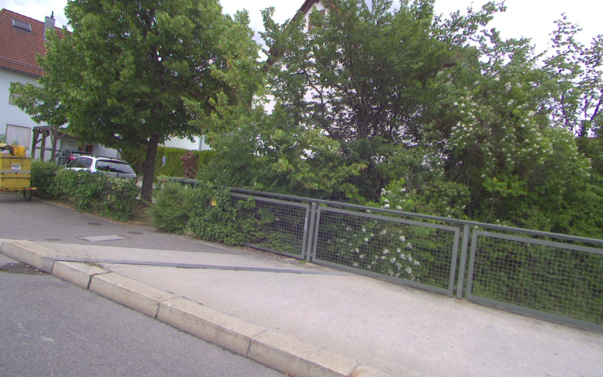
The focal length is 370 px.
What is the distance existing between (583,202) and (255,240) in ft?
24.3

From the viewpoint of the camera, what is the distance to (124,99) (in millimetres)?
9803

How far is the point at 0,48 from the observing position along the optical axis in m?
25.6

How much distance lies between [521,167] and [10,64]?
96.7 ft

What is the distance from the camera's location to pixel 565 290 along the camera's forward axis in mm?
8751

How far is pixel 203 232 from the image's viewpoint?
7646mm

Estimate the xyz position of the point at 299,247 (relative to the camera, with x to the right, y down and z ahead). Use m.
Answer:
(-0.05, 1.09, 7.14)

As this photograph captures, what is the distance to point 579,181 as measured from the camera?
26.3 feet

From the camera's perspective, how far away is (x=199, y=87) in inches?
386

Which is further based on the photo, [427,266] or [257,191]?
[427,266]

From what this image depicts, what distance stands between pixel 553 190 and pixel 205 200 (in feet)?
24.8

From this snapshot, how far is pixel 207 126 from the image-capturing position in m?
8.71

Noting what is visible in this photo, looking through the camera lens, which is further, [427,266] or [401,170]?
[427,266]

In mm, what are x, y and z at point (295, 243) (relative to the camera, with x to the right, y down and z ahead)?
(-123, 1014, 7250)

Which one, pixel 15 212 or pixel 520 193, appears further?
pixel 15 212

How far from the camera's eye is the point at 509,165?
7.70m

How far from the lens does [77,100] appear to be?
28.3 ft

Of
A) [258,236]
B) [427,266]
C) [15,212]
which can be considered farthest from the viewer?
[15,212]

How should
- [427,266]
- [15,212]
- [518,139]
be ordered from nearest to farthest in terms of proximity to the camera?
1. [518,139]
2. [427,266]
3. [15,212]

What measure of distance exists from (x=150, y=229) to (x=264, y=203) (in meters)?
3.38

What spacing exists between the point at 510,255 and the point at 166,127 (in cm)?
1069

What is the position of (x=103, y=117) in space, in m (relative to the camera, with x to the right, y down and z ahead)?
(-4.73, -1.64, 9.04)

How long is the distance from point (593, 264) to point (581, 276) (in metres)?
0.37
